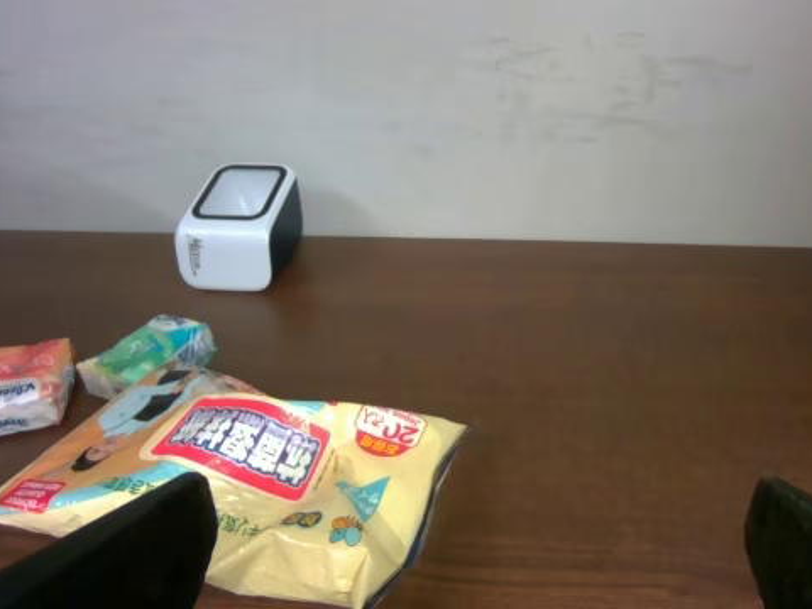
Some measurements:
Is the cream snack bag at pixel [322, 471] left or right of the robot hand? left
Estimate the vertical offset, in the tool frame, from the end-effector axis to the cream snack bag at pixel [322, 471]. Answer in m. down 0.127 m
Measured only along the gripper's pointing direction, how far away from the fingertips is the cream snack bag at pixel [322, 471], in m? around 0.150 m
